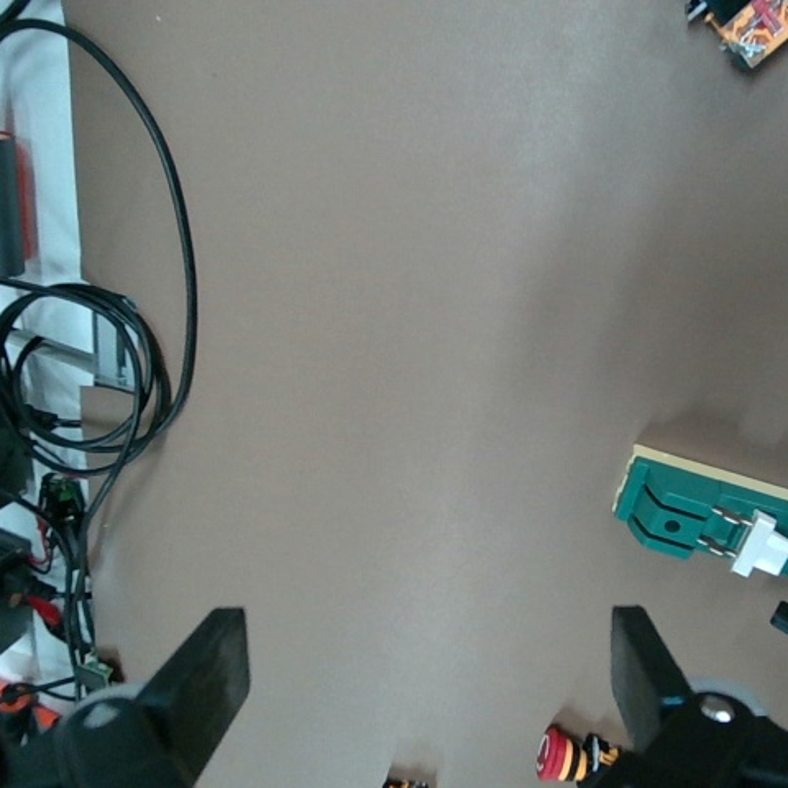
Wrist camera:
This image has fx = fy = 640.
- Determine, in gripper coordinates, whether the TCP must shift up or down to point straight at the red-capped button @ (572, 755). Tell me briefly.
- It's down in the gripper's frame.
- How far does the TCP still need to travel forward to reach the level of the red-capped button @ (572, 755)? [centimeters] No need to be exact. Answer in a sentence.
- Depth-wise, along the approach, the red-capped button @ (572, 755) lies in front of the fingers by 30cm.
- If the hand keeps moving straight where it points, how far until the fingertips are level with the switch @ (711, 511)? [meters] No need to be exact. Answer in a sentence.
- To be level with the switch @ (711, 511), the gripper must still advance 0.19m.
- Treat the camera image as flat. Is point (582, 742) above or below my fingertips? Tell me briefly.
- Point (582, 742) appears below the fingertips in the camera image.
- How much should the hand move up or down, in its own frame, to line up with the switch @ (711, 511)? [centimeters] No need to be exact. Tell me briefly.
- Move 3cm down.
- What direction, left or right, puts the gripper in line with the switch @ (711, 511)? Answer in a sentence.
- To line up with the switch @ (711, 511), the gripper must shift right.
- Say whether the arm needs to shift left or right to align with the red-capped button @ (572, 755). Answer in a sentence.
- With respect to the fingers, the red-capped button @ (572, 755) is located on the right.
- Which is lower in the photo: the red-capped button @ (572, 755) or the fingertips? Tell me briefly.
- The red-capped button @ (572, 755) is lower in the photo.
